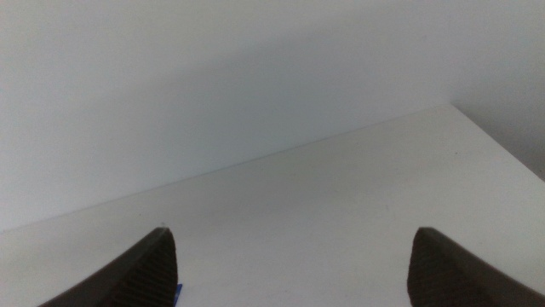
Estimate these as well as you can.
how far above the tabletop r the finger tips Roughly 0.187 meters
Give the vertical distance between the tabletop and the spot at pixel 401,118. Roughly 0.000 meters
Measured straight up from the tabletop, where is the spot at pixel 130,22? Roughly 0.268 meters
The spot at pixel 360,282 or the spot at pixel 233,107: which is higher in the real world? The spot at pixel 233,107
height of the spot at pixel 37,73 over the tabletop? Roughly 0.246 meters
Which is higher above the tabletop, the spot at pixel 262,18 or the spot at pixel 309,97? The spot at pixel 262,18
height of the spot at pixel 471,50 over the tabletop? Roughly 0.076 meters
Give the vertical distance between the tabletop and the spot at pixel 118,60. Roughly 0.225 meters
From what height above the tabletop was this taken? Roughly 0.265 meters
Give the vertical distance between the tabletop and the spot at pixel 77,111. Roughly 0.172 meters
